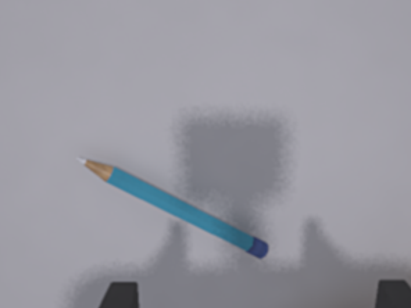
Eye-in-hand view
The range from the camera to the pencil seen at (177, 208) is one hundred ninety-six millimetres.
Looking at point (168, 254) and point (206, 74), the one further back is point (168, 254).
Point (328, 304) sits two hundred forty millimetres from the camera.
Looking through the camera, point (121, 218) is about two hundred five millimetres away.
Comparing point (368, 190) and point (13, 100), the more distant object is point (368, 190).
